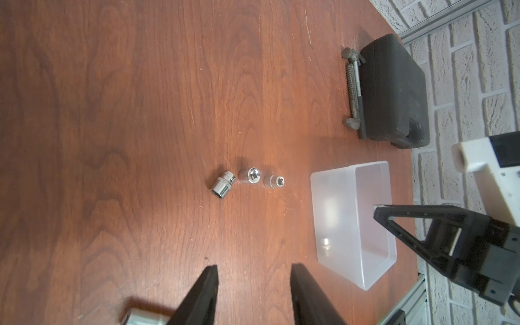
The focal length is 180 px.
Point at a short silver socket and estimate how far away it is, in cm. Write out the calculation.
Position in the image: (273, 182)
Opposite edges: (264, 181), (284, 181)
Size in the image = 284 - 264 = 20 px
True size ≈ 2.6 cm
Depth = focal length · true size / size in the image = 180 · 2.6 / 20 = 23.4 cm
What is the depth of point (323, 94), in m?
0.320
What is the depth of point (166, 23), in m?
0.175
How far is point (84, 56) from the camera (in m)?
0.139
